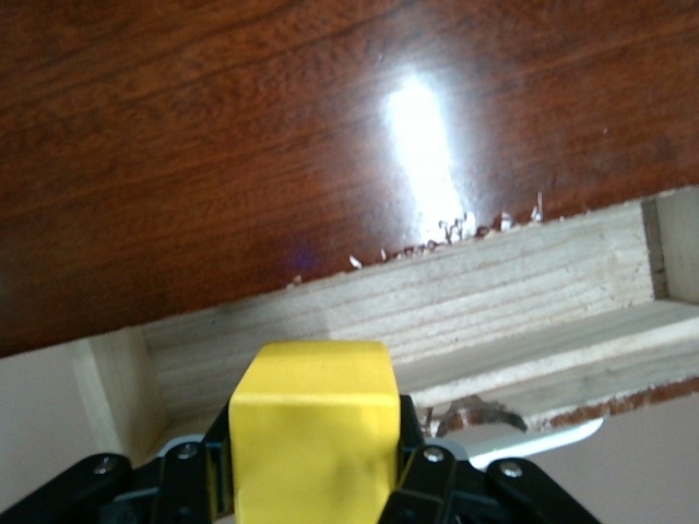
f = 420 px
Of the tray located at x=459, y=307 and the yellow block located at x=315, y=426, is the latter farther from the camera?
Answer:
no
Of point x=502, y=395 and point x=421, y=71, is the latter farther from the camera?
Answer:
no
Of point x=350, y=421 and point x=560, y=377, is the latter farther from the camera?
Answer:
yes
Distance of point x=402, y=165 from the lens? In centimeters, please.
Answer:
15
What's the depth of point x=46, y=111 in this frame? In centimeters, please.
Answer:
14
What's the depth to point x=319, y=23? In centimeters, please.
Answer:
14
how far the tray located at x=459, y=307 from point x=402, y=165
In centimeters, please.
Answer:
12
